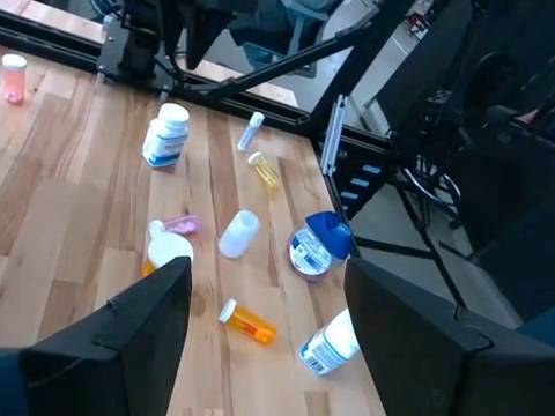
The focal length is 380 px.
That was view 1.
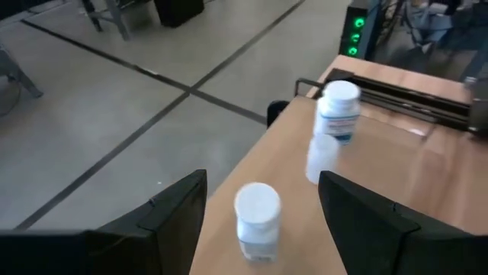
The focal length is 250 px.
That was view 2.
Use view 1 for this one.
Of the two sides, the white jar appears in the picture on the left.
